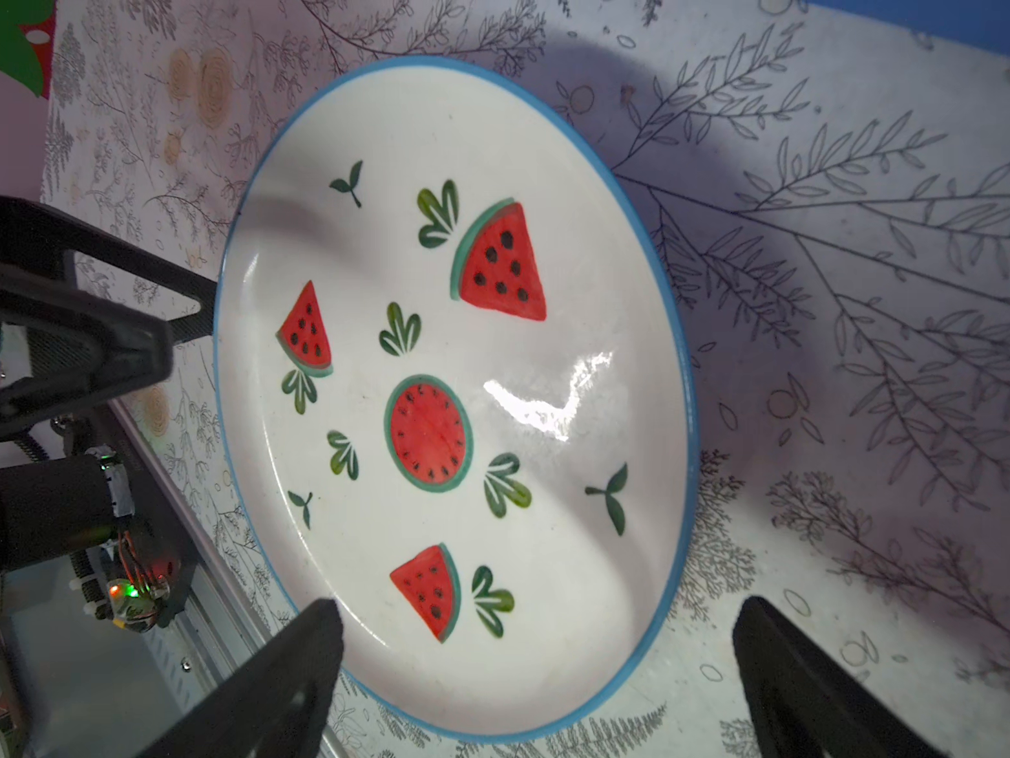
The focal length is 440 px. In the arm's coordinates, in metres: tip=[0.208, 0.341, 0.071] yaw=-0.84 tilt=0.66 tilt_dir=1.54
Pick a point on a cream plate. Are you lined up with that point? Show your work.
Cream plate: pixel (457, 408)
Spot straight below the gripper: (595, 561)
Error right in the image ≈ -0.050 m
Error up in the image ≈ 0.040 m
Image right, in the arm's axes = (cos(yaw), sin(yaw)) = (cos(-0.84), sin(-0.84)) = (0.667, -0.745)
Image up, in the arm's axes = (-sin(yaw), cos(yaw)) = (0.745, 0.667)
Move = error right · image right + error up · image up = -0.050 · (0.667, -0.745) + 0.040 · (0.745, 0.667) = (-0.004, 0.064) m
New position = tip + move = (0.208, 0.341) + (-0.004, 0.064) = (0.204, 0.405) m
Distance to move = √((-0.004)² + 0.064²) = 0.064 m
Lined up (within 0.02 m)? 0.064 ≥ 0.02, so no
